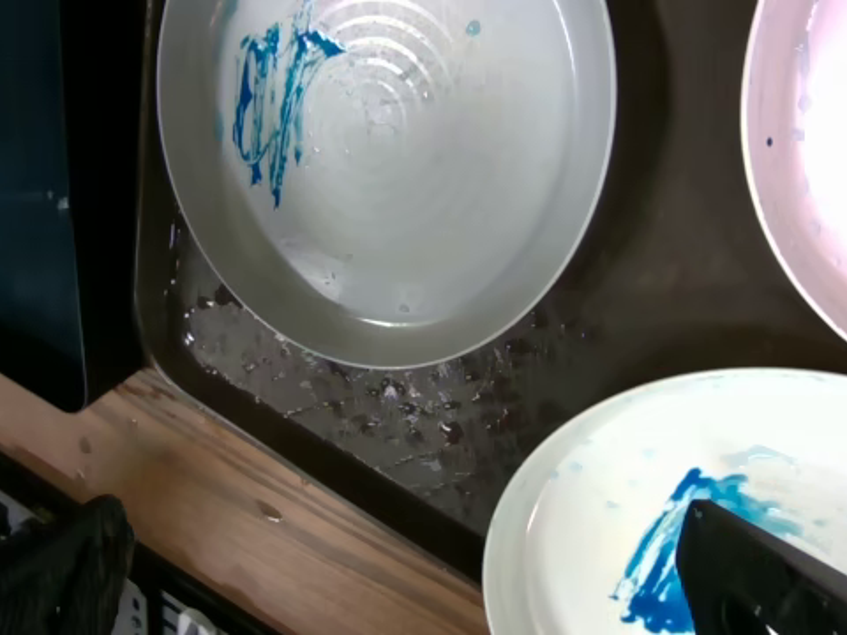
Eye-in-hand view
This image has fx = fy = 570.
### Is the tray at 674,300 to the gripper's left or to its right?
right

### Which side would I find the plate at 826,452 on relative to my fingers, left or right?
right

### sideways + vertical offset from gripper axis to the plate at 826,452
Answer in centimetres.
13 cm right / 4 cm down

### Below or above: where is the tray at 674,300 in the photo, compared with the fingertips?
above

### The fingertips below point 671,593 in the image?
no

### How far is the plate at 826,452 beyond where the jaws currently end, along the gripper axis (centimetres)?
7 cm

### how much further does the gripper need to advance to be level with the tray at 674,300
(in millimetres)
103 mm

